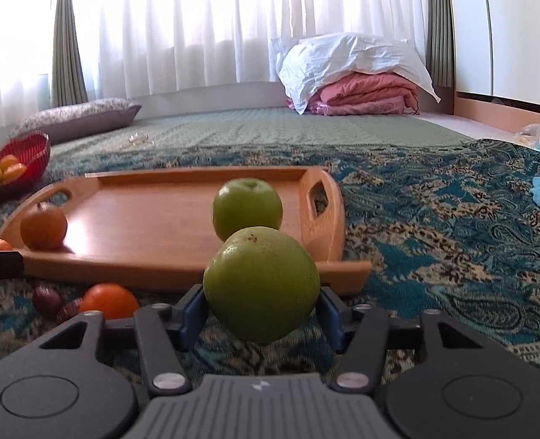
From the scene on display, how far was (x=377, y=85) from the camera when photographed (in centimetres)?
122.7

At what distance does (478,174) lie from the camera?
0.459m

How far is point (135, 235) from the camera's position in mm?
290

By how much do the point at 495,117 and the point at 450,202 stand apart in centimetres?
114.3

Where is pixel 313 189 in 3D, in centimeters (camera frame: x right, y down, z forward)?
(4.9, -3.4, 35.5)

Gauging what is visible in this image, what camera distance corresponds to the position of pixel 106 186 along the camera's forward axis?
17.33 inches

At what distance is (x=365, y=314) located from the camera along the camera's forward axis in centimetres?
9.0

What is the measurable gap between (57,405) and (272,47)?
5.745 ft

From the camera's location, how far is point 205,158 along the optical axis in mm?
583

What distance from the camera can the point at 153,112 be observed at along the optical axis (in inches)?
66.09

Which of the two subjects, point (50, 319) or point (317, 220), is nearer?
point (50, 319)

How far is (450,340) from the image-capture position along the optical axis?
0.244 feet

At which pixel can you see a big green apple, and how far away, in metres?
(261, 283), 0.115 metres

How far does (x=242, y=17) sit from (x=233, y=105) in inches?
20.28

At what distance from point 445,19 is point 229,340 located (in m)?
1.903

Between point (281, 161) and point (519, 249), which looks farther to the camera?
point (281, 161)

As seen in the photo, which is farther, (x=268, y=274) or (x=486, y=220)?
(x=486, y=220)

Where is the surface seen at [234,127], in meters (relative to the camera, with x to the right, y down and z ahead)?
(-0.120, -0.309, 1.027)
